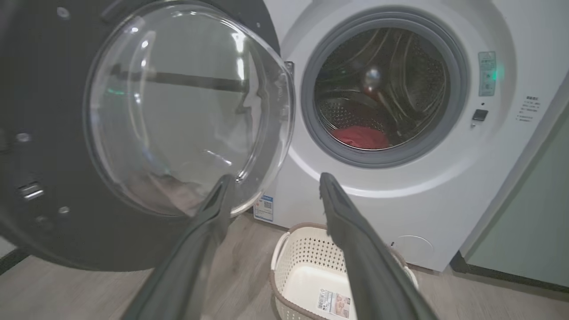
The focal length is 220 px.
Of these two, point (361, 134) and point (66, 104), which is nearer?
point (66, 104)

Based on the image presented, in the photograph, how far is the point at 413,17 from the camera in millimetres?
380

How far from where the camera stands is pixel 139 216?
0.27m

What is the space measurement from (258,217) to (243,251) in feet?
0.41

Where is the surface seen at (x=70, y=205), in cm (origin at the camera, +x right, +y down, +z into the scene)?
(-19.9, 4.9, 19.8)

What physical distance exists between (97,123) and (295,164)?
1.516 feet

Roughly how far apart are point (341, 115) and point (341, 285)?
591 millimetres

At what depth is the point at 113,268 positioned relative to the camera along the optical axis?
25.9 cm

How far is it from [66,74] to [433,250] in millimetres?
796

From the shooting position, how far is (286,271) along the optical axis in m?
0.59

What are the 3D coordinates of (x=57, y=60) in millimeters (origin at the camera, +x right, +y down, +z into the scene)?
(-172, -71, 159)

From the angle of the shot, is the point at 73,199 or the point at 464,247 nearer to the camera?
the point at 73,199

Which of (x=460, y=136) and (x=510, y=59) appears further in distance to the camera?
(x=460, y=136)

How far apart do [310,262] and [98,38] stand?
671 millimetres

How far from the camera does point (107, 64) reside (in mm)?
189

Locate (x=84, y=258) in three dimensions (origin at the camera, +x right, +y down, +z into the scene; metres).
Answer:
(-0.212, 0.114, 0.226)

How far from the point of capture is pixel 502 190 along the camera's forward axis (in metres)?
0.47

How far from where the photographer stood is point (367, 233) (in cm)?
6.9

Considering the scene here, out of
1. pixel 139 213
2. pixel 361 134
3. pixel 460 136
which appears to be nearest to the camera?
pixel 139 213

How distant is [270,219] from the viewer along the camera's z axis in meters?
0.76

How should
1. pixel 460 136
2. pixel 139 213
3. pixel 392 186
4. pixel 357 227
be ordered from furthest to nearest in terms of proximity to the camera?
pixel 392 186, pixel 460 136, pixel 139 213, pixel 357 227

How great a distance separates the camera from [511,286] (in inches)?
23.58

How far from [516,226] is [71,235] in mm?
811
